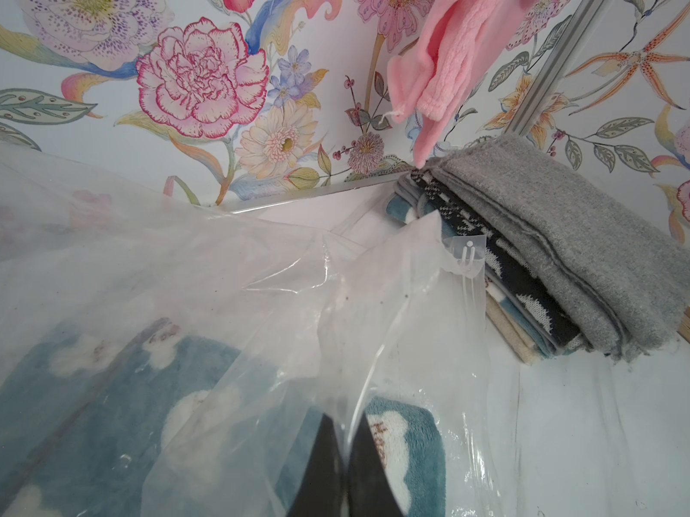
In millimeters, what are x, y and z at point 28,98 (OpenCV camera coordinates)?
(-317, -150, 288)

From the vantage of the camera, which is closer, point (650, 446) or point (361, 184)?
point (650, 446)

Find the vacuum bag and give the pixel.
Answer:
(160, 269)

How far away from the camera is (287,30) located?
368 mm

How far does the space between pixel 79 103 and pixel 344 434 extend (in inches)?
16.54

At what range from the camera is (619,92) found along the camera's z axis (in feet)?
1.97

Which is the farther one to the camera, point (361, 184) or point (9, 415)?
point (361, 184)

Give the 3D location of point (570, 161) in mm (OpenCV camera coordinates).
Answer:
(557, -224, 705)

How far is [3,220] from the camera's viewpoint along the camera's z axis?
1.121 feet

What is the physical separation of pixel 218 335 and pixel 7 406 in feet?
0.54

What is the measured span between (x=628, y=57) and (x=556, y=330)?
0.62 m

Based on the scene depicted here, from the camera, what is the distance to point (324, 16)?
1.248 ft

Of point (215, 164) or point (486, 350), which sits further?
point (215, 164)

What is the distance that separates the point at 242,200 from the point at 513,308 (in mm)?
434

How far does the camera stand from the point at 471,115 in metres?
0.68

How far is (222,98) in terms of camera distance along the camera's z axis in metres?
0.38

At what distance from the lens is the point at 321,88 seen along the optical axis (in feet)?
1.46

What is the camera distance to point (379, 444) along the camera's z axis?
0.27m
